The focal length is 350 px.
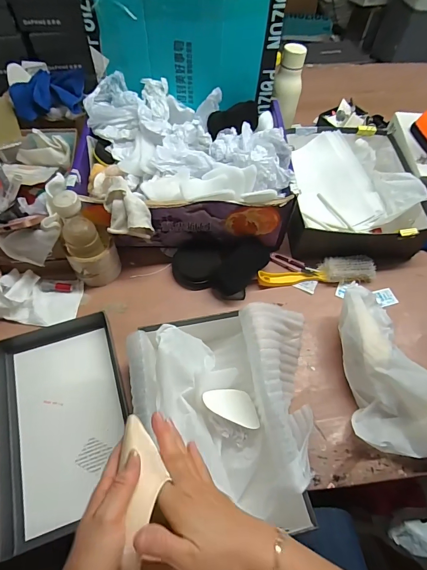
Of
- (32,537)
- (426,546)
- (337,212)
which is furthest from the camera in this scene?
(337,212)

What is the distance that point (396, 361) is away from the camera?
1.781 ft

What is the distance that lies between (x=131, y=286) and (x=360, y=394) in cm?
43.8

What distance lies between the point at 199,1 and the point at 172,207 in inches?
13.93

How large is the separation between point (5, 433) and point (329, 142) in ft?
2.702

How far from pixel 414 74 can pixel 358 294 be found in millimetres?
933

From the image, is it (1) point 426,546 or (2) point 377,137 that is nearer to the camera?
(1) point 426,546

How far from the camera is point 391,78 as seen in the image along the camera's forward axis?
41.92 inches

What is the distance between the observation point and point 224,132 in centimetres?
66.0

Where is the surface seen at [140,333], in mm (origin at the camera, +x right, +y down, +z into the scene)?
(-109, 72, 524)

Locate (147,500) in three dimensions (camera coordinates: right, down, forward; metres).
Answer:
(-0.064, 0.211, 0.345)

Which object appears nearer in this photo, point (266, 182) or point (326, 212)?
point (266, 182)

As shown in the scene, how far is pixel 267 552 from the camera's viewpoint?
30.6 centimetres

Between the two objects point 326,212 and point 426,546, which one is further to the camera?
point 326,212

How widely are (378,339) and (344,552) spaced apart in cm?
29.3

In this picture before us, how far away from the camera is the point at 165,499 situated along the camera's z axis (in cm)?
32.8

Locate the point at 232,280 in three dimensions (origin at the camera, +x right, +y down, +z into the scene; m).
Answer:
(0.036, -0.008, 0.654)

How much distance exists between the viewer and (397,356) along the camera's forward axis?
1.809 feet

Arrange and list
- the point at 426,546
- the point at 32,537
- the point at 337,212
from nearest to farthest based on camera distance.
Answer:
the point at 32,537 → the point at 426,546 → the point at 337,212

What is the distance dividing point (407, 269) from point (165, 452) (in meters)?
0.598

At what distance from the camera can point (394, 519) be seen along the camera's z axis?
1.933ft

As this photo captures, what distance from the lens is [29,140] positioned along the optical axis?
74.0cm

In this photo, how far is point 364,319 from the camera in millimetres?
552
